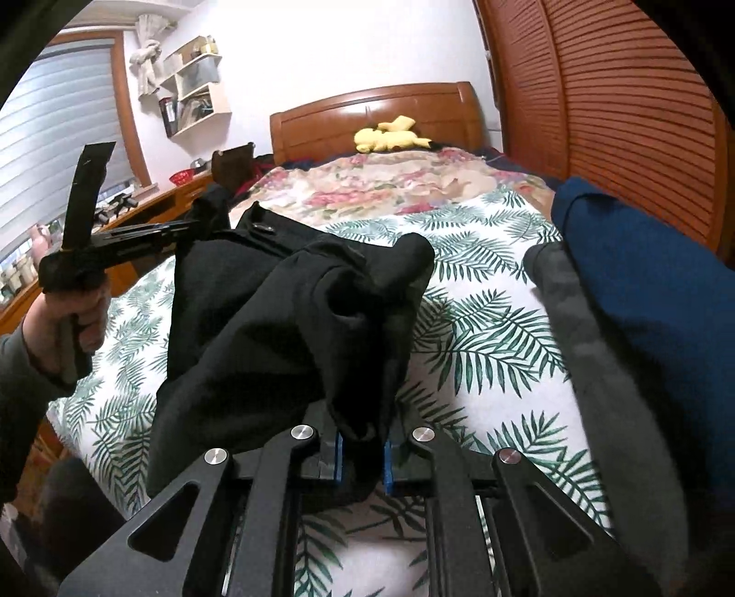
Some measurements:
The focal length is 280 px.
In this image, the depth of point column 484, row 223 is roughly 534 millimetres.
The picture puts point column 421, row 176 at a depth of 1077 millimetres.
The scene depth at point column 140, row 436 is 238 millimetres.
Given point column 329, row 320 and point column 174, row 214, the farther one from the lens is point column 174, row 214.
Point column 202, row 211 lies at roughly 263 millimetres from the camera.
In this image, the depth of point column 222, row 104 is roughly 1619 millimetres.
